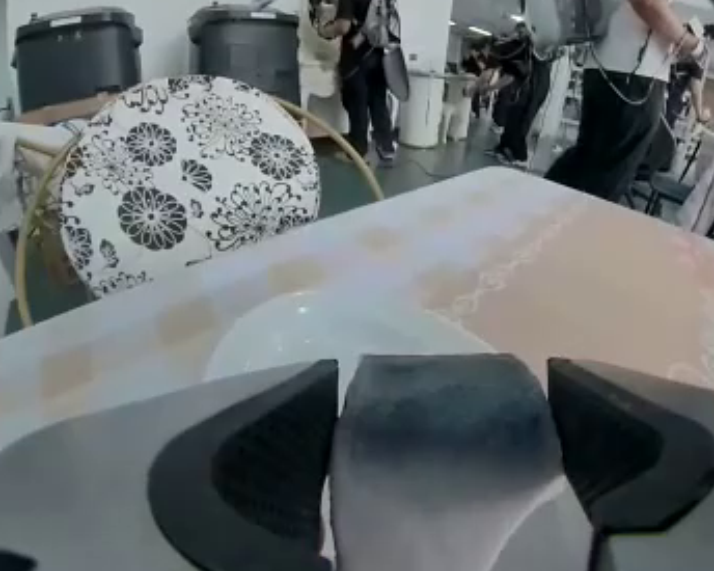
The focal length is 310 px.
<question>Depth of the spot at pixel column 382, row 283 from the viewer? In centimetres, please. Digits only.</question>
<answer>21.2</answer>
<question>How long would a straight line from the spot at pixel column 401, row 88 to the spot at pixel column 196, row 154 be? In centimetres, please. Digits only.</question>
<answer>205.9</answer>
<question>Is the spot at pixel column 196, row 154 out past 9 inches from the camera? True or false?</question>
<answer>True.</answer>
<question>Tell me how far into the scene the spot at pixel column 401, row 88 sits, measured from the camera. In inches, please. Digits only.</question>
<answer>78.9</answer>
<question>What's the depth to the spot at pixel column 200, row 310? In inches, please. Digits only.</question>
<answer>7.7</answer>
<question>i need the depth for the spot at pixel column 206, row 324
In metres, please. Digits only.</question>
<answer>0.188</answer>
